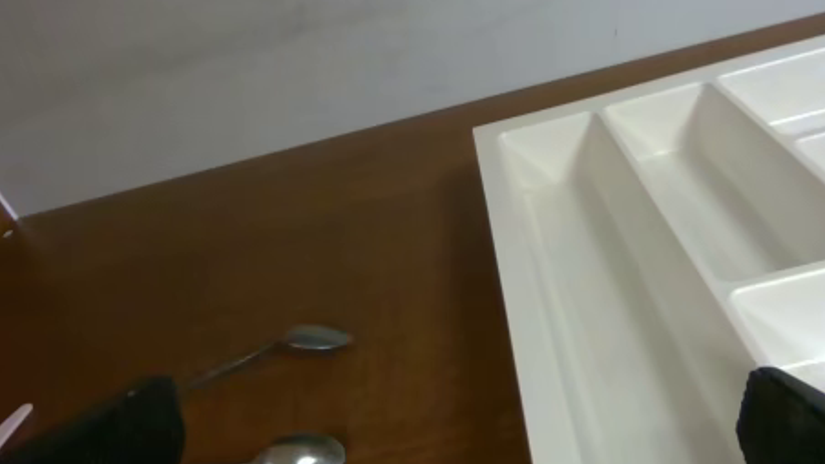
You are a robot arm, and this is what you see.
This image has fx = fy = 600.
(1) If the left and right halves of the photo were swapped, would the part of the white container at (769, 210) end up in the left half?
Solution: yes
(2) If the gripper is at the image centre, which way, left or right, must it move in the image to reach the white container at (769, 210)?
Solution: right
